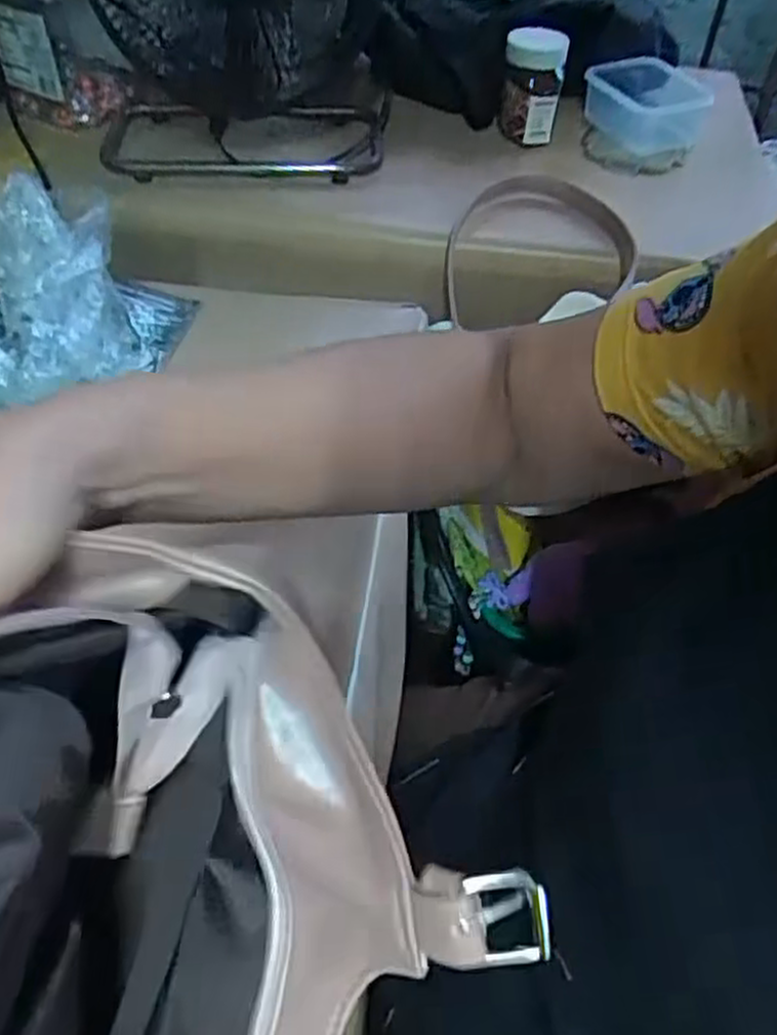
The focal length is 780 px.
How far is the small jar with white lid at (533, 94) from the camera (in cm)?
84.3
